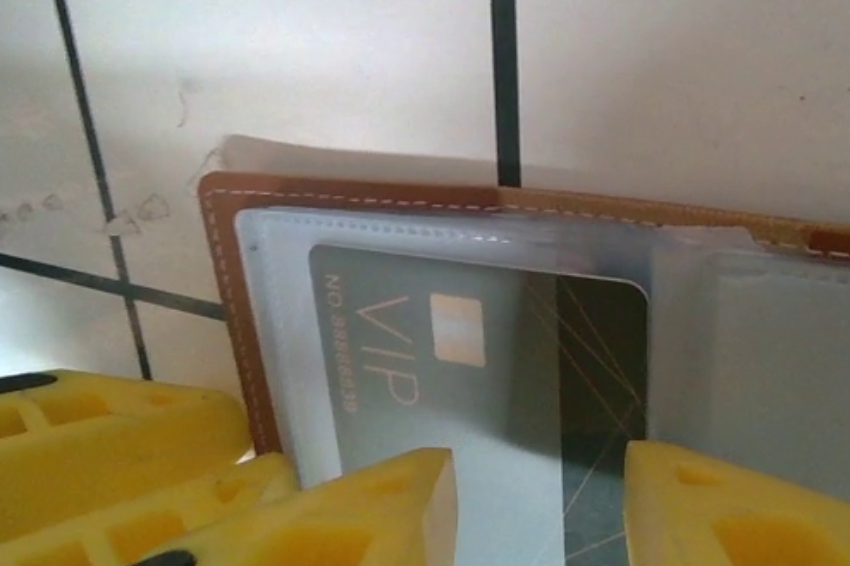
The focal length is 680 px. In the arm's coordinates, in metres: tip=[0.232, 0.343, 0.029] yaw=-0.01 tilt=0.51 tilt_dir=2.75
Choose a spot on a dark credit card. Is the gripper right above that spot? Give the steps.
Dark credit card: pixel (603, 344)
Going straight down, the gripper lands at: (562, 452)
Error right in the image ≈ 0.006 m
Error up in the image ≈ 0.018 m
Image right, in the arm's axes = (cos(yaw), sin(yaw)) = (cos(-0.01), sin(-0.01)) = (1.000, -0.010)
Image up, in the arm's axes = (-sin(yaw), cos(yaw)) = (0.010, 1.000)
Move = error right × image right + error up × image up = 0.006 × (1.000, -0.010) + 0.018 × (0.010, 1.000) = (0.006, 0.018) m
Goal = tip + move = (0.232, 0.343) + (0.006, 0.018) = (0.238, 0.361) m
Distance to move = √(0.006² + 0.018²) = 0.019 m
Lined up (within 0.02 m)? 0.019 < 0.02, so yes
